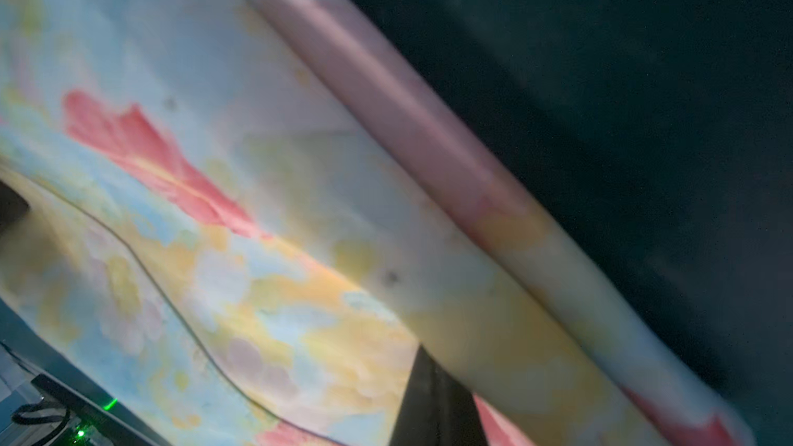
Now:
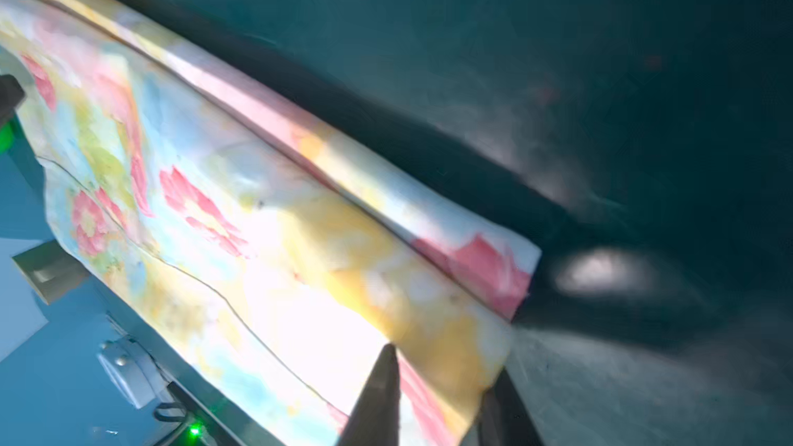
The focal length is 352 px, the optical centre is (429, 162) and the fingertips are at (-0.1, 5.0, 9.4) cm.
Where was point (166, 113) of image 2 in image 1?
[150, 3]
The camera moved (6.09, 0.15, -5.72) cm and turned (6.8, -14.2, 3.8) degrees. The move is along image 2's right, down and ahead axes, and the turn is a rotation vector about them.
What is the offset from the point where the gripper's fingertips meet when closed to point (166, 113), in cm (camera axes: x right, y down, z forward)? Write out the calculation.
Same point in image 1: (150, 3)
Lens distortion: small
With the camera's turn undone = (150, 3) rotated by (-6.8, 14.2, -3.8) degrees = (272, 82)
Parallax in x = 272 - 166 = 106 px
Pixels from centre = 272 - 429 = -157 px
Depth = (focal length * move right - pixels from centre * move ahead) / parallax = (352 * 6.09 - (-157) * (-5.72)) / 106 = (2143.68 - 898.04) / 106 = 1245.64 / 106 = 11.8 cm
Right of the camera = (x - centre x) * depth / focal length = (166 - 429) * 11.8 / 352 = -8.8 cm
Down from the camera = (y - centre y) * depth / focal length = (113 - 162) * 11.8 / 352 = -1.6 cm
Offset = (right, down, depth) - fingertips = (-8.8, -1.6, 11.8) - (-0.1, 5.0, 9.4) = (-8.7, -6.6, 2.4) cm
Between the fingers? no
